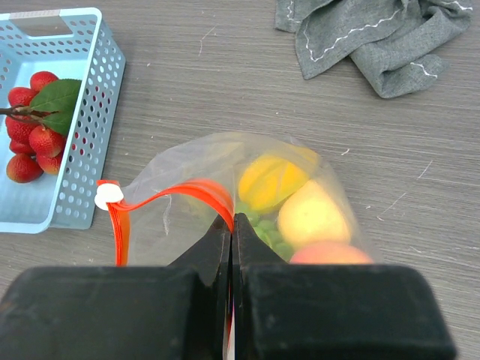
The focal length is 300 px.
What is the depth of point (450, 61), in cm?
37.6
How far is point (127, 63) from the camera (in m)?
0.456
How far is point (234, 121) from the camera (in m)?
0.399
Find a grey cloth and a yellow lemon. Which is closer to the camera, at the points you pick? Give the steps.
Grey cloth: pixel (388, 37), depth ≈ 37.0 cm
Yellow lemon: pixel (310, 217), depth ≈ 27.8 cm
Depths: 27.8 < 37.0
Answer: yellow lemon
